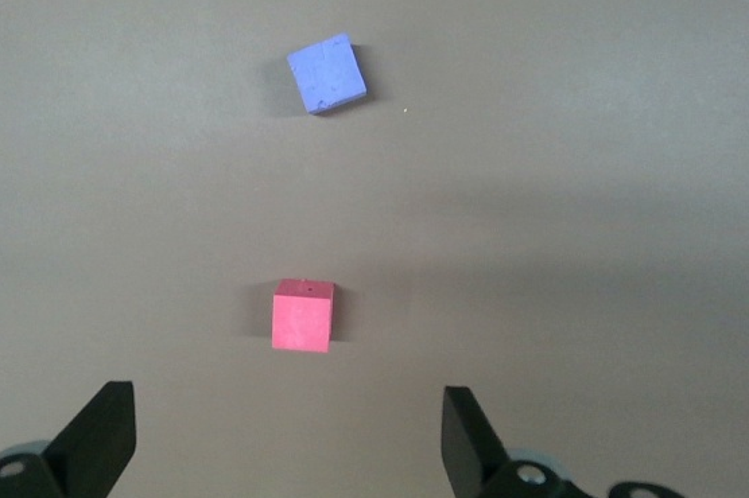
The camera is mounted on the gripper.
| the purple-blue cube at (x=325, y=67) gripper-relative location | right 0.013 metres, then up 0.176 metres, then forward 0.352 metres |
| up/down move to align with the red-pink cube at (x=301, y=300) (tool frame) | down 0.055 metres |
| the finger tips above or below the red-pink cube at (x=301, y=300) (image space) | below |
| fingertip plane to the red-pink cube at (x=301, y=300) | 0.371 metres |
